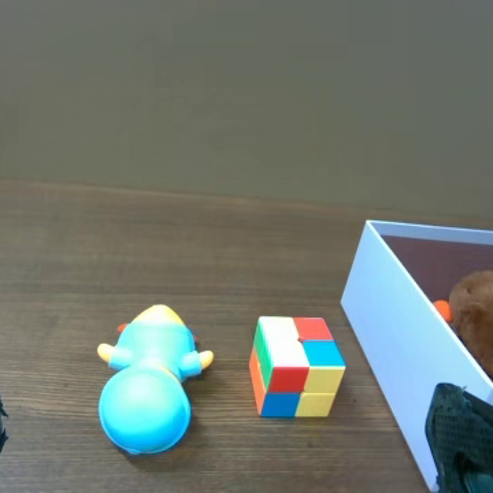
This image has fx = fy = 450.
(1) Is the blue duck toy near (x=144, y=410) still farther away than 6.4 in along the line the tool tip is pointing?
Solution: No
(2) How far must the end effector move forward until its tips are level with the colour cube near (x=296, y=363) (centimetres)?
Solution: About 15.0 cm.
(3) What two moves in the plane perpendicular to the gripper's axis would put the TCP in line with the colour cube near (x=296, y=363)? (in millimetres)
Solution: You'd move 50 mm to the right and 118 mm down.
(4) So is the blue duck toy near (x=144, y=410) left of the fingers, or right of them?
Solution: It's left for the blue duck toy near (x=144, y=410).
